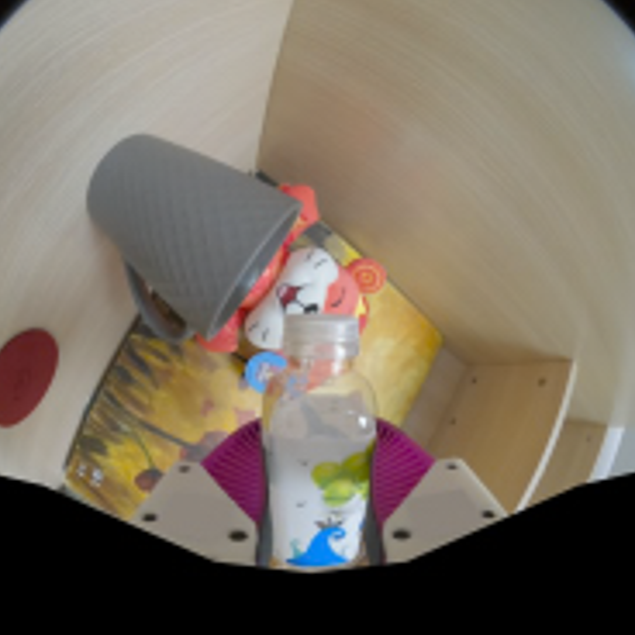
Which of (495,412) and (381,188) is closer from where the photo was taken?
(381,188)

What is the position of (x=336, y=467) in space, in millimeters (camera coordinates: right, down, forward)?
(8, 60, 110)

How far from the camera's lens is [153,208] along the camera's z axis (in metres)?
0.112

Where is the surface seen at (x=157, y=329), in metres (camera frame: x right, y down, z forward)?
(-0.104, 0.009, 0.177)

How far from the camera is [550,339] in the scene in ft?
1.024

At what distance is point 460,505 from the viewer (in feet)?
0.239

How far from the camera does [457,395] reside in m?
0.521

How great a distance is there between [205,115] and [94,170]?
10.2 cm

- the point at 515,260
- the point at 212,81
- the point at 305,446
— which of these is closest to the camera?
the point at 305,446

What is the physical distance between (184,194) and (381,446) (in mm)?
138

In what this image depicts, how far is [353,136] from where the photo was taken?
0.237 meters

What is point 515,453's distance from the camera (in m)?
0.315

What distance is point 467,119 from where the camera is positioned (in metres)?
0.161

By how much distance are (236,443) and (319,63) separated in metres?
0.266

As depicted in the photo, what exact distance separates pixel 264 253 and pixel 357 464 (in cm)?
13.9

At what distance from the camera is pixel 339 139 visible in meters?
0.250

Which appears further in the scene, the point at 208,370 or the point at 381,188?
the point at 208,370

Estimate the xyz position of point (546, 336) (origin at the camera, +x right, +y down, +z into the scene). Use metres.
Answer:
(0.305, 0.031, 0.313)

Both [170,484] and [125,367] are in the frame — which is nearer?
[170,484]

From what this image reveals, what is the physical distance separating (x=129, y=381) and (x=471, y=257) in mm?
399

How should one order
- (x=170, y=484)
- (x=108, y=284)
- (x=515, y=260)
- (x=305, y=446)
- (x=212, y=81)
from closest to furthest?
(x=170, y=484) → (x=305, y=446) → (x=212, y=81) → (x=108, y=284) → (x=515, y=260)

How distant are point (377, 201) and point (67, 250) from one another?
0.950 ft

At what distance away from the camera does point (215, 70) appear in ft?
0.456
